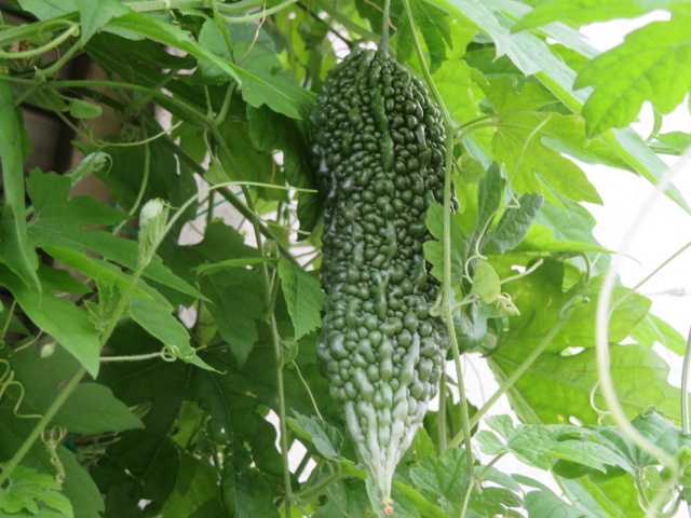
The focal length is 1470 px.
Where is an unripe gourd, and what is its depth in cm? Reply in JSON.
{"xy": [380, 255], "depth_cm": 73.5}
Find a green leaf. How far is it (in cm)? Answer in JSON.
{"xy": [248, 76], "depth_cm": 75.5}
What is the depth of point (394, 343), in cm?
70.8
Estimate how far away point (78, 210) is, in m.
0.74
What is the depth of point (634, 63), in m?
0.65
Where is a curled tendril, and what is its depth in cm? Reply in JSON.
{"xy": [52, 450], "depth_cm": 73.5}
